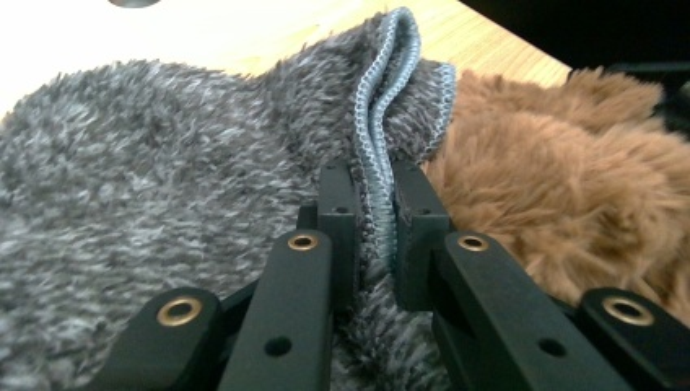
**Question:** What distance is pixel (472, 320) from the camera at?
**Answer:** 6.1 cm from the camera.

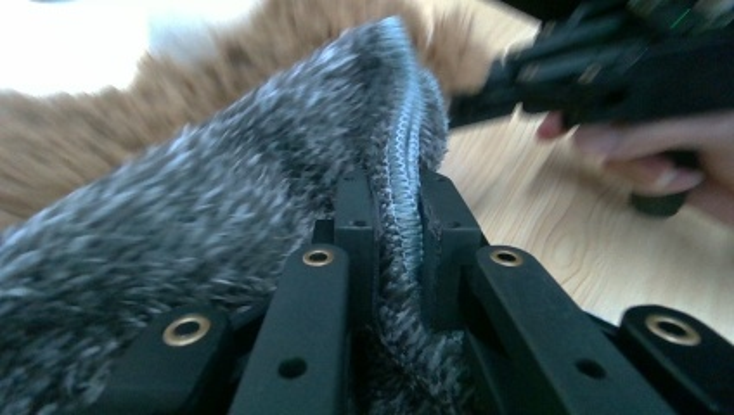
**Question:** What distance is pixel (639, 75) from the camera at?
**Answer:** 14.4 cm from the camera.

